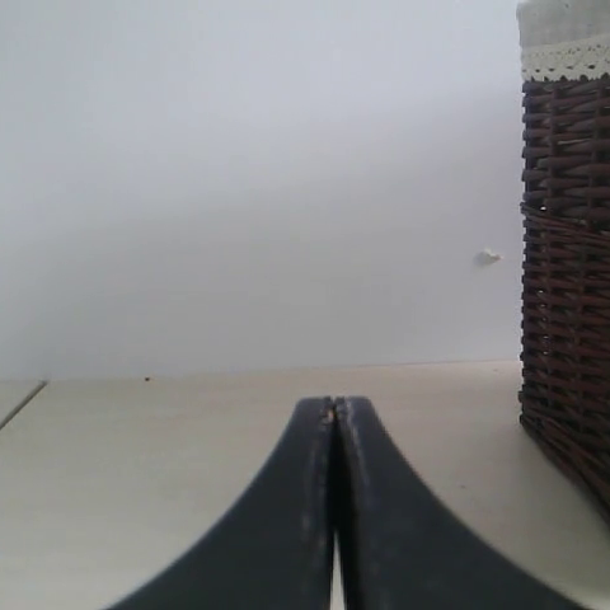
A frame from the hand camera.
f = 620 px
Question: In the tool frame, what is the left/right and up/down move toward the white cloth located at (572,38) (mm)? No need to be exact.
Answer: That's 154 mm to the right and 73 mm up.

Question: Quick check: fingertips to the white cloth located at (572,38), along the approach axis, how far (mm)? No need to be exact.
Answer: Roughly 329 mm.

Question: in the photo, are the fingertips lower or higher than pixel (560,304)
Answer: In the photo, the fingertips appear lower than pixel (560,304).

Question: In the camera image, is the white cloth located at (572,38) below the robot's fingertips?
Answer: No.

